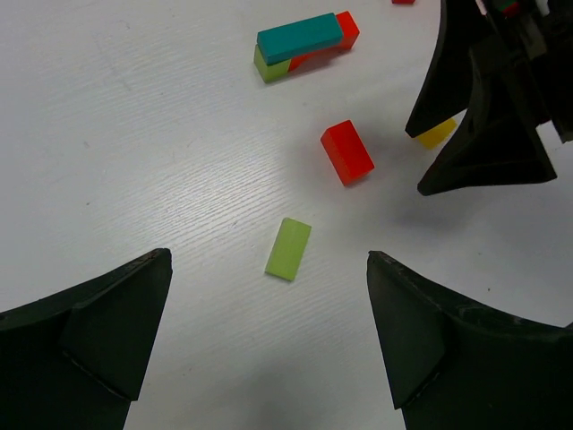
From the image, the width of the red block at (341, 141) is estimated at thirty-one millimetres.
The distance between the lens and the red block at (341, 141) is three hundred ten millimetres.
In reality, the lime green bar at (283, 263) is twenty-six millimetres wide.
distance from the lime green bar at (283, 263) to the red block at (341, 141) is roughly one hundred nineteen millimetres
